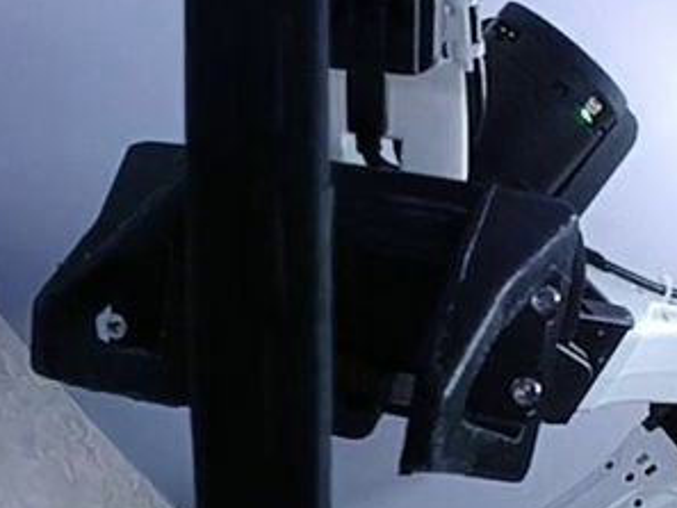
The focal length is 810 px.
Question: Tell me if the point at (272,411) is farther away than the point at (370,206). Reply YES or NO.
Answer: NO

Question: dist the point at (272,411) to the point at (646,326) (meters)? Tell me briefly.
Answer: Estimated: 0.314 metres.

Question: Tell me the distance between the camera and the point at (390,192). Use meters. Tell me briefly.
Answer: The camera is 0.174 metres from the point at (390,192).

